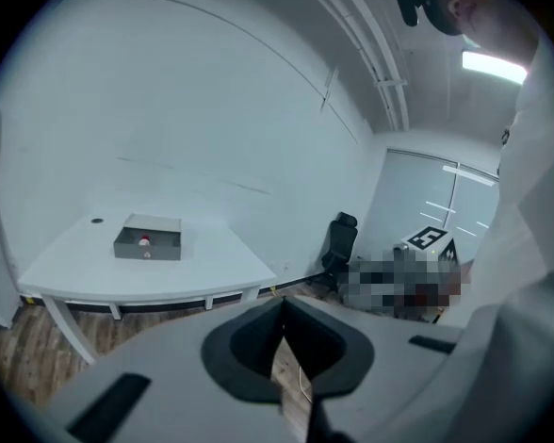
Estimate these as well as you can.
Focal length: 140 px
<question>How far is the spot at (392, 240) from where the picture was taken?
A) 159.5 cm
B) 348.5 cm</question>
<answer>A</answer>
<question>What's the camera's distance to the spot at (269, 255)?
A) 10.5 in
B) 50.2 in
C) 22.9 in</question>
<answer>B</answer>
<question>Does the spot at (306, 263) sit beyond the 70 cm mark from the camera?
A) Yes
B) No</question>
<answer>A</answer>
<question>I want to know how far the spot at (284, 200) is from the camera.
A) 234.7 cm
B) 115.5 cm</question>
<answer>B</answer>
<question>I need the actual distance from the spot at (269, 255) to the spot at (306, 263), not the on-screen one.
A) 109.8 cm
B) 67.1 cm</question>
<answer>B</answer>
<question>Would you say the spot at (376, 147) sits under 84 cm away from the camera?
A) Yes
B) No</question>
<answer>B</answer>
